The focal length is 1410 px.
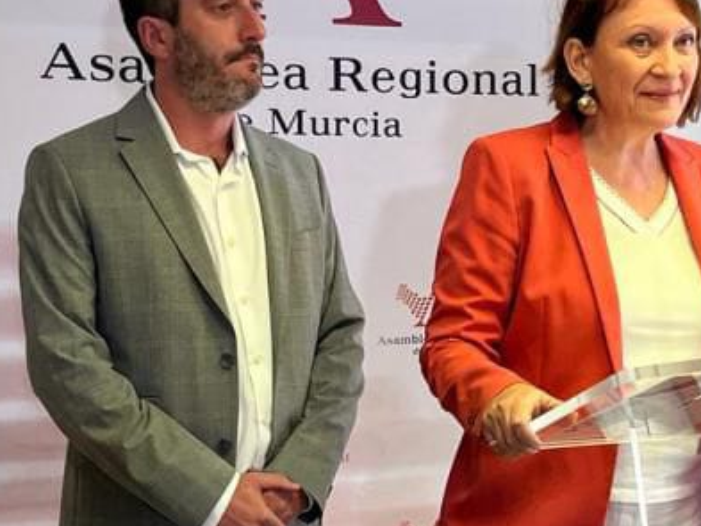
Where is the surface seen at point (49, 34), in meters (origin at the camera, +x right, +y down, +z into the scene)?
(-0.57, -0.43, 2.75)

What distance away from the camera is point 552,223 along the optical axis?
2018 millimetres

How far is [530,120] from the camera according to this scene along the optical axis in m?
3.12

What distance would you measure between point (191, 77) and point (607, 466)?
947mm

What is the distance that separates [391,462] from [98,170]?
3.43 feet

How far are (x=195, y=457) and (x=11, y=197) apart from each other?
2.77 ft

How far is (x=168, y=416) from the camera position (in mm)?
2150

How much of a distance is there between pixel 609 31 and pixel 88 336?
35.7 inches

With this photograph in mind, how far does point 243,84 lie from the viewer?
92.8 inches

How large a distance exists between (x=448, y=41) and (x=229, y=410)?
1167 mm

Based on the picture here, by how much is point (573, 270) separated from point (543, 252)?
54 mm

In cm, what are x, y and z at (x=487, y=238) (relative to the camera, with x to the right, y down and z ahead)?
(20, -4, 203)

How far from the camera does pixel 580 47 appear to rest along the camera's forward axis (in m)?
2.16

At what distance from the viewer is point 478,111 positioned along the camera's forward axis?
306 centimetres

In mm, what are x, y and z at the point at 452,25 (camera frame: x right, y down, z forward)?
(219, -508, 3038)

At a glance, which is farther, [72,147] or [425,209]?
[425,209]

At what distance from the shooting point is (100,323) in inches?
86.6

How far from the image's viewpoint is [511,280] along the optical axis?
204 centimetres

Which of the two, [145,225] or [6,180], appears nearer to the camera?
[145,225]

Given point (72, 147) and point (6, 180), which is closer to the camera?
point (72, 147)

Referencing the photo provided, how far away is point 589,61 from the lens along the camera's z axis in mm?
2142
